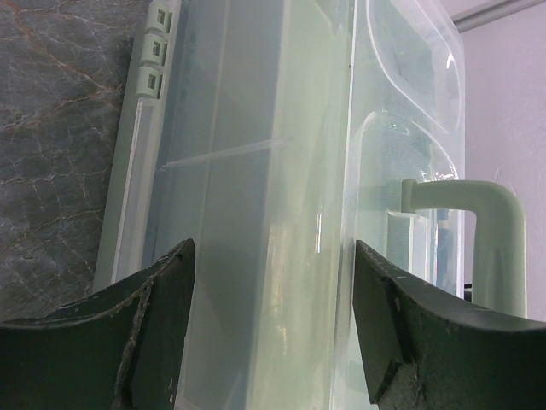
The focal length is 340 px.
Tell me the sideways offset of the handle relative to the end effector.
10.1 cm to the right
